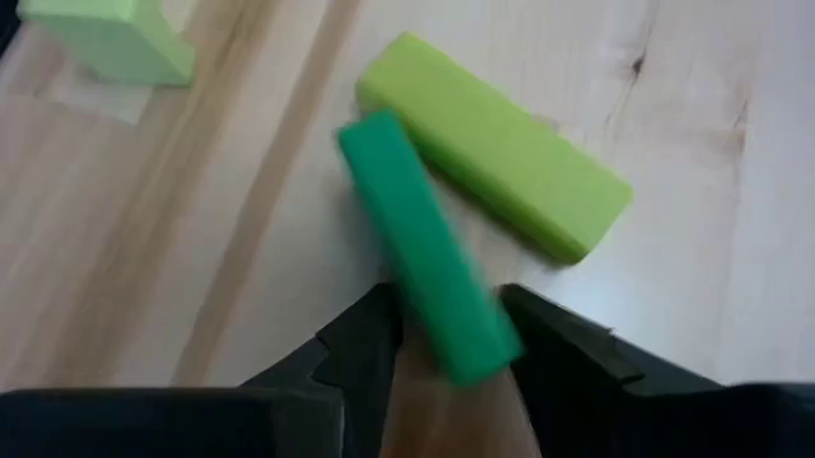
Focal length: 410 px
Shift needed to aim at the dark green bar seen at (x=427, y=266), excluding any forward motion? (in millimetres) 8 left, 18 up
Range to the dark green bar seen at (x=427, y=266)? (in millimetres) 87
